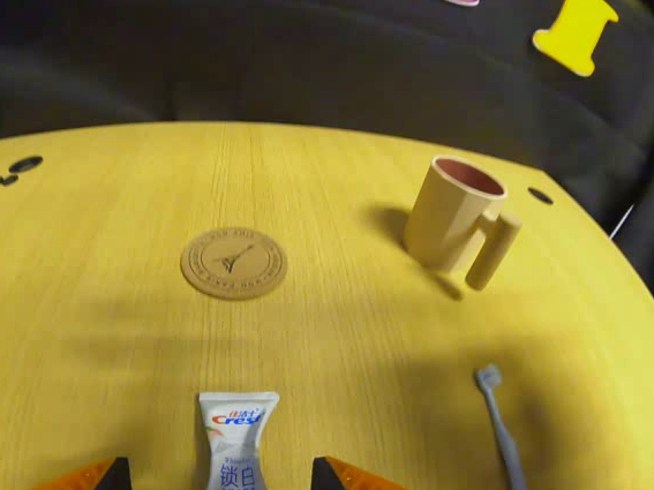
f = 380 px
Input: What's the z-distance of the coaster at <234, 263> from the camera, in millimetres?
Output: Roughly 308 millimetres.
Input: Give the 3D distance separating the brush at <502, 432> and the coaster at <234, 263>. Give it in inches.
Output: Roughly 10.6 inches.
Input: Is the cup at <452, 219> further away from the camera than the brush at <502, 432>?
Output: Yes.
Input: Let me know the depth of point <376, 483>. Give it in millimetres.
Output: Roughly 110 millimetres.
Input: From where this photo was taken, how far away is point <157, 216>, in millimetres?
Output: Roughly 345 millimetres.
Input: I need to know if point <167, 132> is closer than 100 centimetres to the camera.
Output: Yes.
